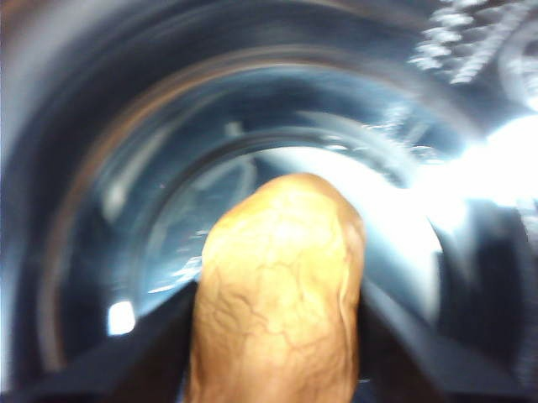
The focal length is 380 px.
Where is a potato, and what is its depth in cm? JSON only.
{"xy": [277, 300], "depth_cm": 9.1}
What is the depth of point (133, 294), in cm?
16.6
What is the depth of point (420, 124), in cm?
13.7
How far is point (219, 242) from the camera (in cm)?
10.0
